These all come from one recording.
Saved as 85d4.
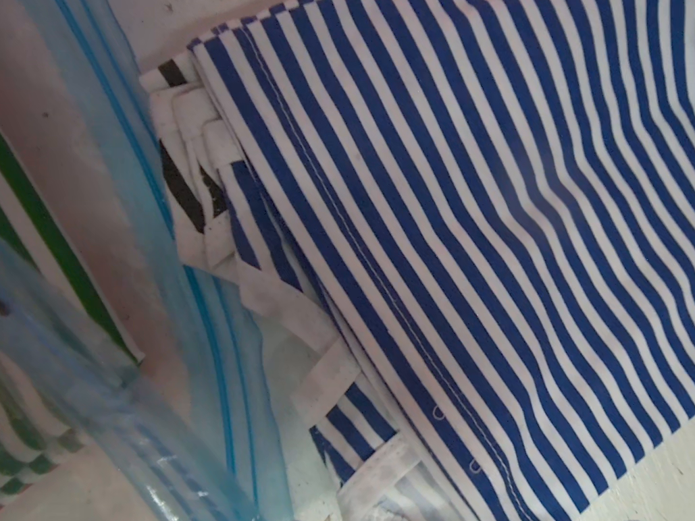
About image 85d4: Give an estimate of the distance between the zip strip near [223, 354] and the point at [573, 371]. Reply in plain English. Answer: A straight line from the zip strip near [223, 354] to the point at [573, 371] would be 12.7 cm long.
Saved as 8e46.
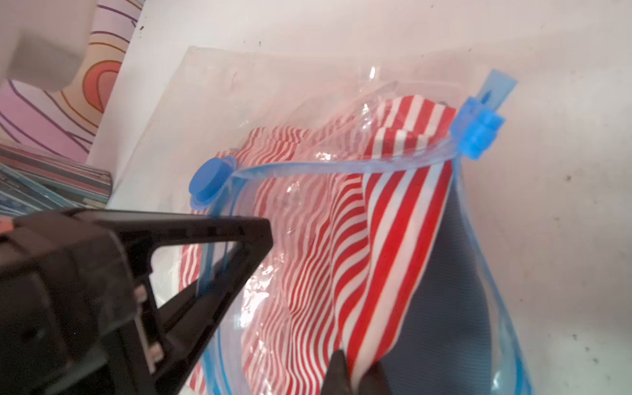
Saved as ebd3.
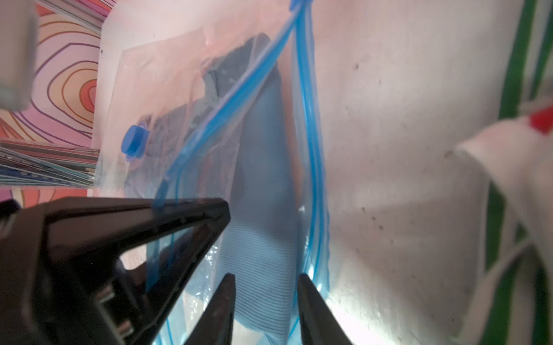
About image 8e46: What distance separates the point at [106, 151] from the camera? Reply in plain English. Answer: The image puts the point at [106, 151] at a depth of 50.4 cm.
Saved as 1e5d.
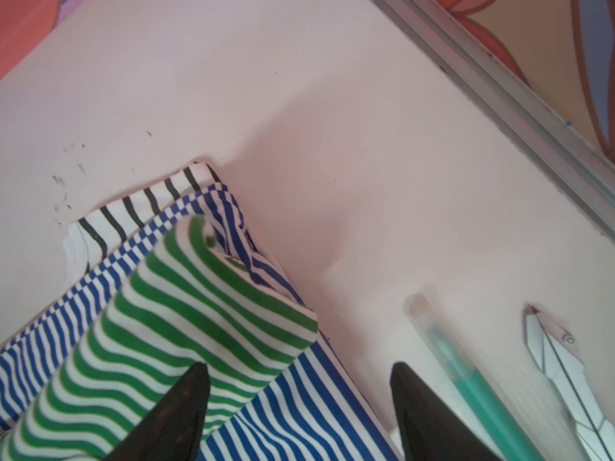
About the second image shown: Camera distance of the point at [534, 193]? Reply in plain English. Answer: The camera sees the point at [534, 193] at a depth of 16.9 cm.
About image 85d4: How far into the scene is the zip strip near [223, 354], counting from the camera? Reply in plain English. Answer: In camera coordinates, the zip strip near [223, 354] has a depth of 17.4 cm.
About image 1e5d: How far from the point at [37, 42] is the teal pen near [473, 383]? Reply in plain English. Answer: The teal pen near [473, 383] and the point at [37, 42] sit about 48.4 cm from each other.
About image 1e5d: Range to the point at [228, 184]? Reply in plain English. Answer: The distance from the camera to the point at [228, 184] is 19.8 cm.
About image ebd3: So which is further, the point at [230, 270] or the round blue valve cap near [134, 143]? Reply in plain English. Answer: For the point at [230, 270] versus the round blue valve cap near [134, 143], the deeper object is the round blue valve cap near [134, 143].
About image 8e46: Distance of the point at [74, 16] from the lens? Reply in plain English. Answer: The point at [74, 16] has a depth from the camera of 10.4 cm.
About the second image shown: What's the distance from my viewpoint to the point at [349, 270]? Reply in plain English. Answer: Relative to the camera, the point at [349, 270] sits at a depth of 12.7 cm.
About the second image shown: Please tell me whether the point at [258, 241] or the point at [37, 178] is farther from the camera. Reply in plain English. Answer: Between the point at [258, 241] and the point at [37, 178], the greater distance from the camera belongs to the point at [37, 178].
